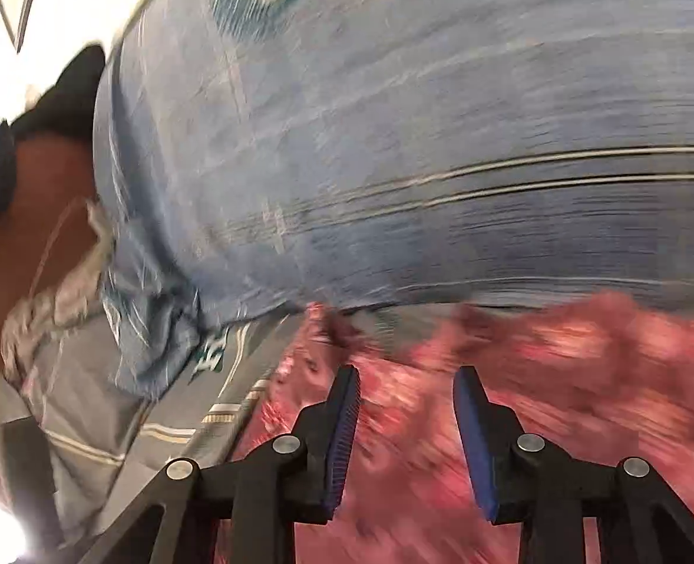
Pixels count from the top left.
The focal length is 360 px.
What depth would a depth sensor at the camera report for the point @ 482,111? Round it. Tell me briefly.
Around 18 centimetres.

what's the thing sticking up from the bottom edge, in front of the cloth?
a black two-fingered gripper

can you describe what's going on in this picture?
a two-fingered black gripper is held open over a reddish-pink patterned cloth, which looks blurry. behind it is a big piece of blue fabric with pale stripes, and there's grey striped fabric underneath. something brown and some black material show at the left side.

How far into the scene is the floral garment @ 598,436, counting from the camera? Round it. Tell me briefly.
Roughly 13 centimetres from the viewpoint.

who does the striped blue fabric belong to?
i can't tell who owns it from the photo.

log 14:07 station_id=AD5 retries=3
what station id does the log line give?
AD5

